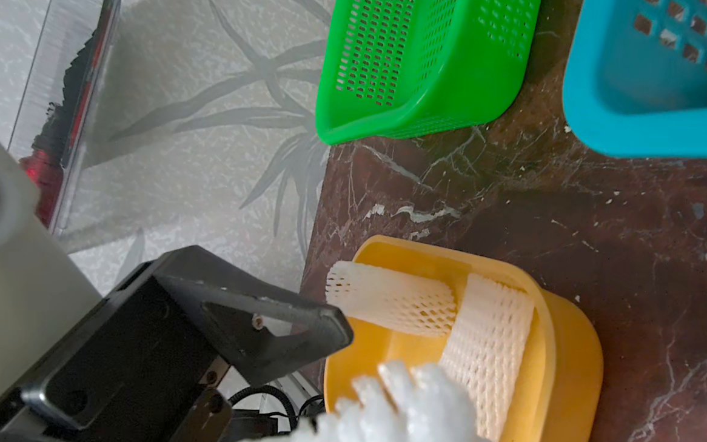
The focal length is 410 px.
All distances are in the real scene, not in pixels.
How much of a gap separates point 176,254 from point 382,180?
1.198 feet

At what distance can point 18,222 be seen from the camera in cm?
13.5

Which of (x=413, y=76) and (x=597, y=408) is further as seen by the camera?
(x=413, y=76)

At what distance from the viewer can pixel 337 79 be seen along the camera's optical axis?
48.8cm

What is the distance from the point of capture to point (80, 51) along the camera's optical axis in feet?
1.801

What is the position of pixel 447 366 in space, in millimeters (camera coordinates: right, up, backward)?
(67, -97, -275)

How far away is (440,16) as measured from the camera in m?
0.471

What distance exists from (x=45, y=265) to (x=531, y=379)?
0.249m

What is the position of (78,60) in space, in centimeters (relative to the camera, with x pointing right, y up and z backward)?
(-31.8, 17.1, -55.0)

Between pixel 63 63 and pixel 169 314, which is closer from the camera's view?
pixel 169 314

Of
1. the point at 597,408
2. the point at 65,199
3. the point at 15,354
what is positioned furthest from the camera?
the point at 65,199

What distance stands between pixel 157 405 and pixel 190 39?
25.44 inches

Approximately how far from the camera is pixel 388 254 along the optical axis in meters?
0.355

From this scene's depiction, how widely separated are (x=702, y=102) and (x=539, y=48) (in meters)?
0.188

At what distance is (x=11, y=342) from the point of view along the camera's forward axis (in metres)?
0.147

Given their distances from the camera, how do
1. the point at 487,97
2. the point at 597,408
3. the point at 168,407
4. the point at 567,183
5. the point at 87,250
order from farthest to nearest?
the point at 87,250 > the point at 487,97 > the point at 567,183 > the point at 597,408 > the point at 168,407

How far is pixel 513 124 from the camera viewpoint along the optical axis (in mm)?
331

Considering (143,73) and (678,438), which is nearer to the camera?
(678,438)

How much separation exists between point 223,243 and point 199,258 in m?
0.566

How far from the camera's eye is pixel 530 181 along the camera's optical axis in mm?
299

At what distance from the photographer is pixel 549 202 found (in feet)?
0.912

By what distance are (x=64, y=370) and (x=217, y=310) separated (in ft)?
0.166

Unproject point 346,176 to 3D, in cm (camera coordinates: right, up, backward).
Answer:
(-0.6, 5.8, -62.3)
